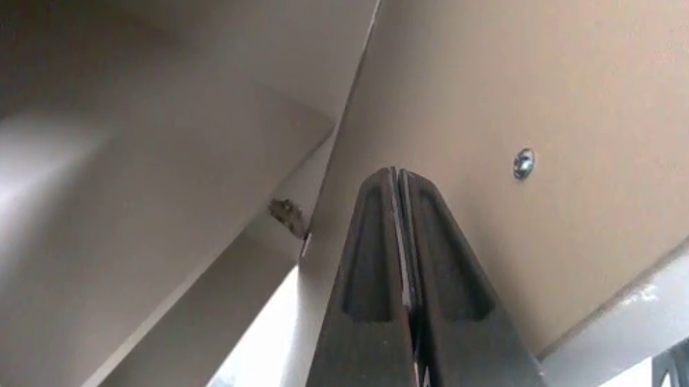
depth order the point at <90, 174> vs the point at <266, 125> - farther: the point at <266, 125>
far object the point at <257, 194> vs the point at <153, 359>: the point at <153, 359>
depth to the point at <361, 31>: 46.2 centimeters
viewer distance to the point at <18, 79>: 47.5 centimeters
